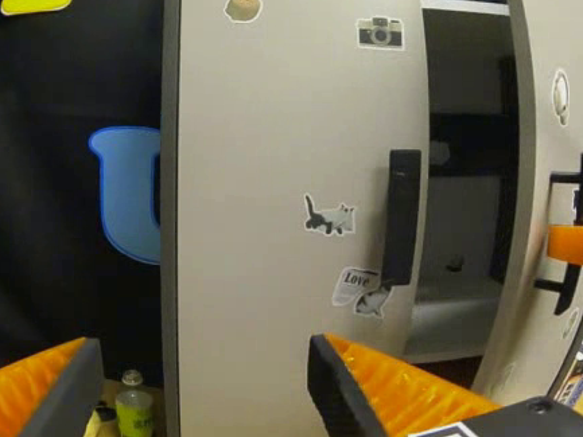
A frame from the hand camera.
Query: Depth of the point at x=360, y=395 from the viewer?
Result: That's 11.5 cm.
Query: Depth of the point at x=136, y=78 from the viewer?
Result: That's 75.7 cm.
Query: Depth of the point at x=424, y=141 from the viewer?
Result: That's 41.6 cm.
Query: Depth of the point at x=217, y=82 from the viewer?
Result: That's 39.7 cm.
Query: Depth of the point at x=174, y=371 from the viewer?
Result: That's 47.7 cm.
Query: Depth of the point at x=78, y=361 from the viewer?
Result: That's 12.5 cm.
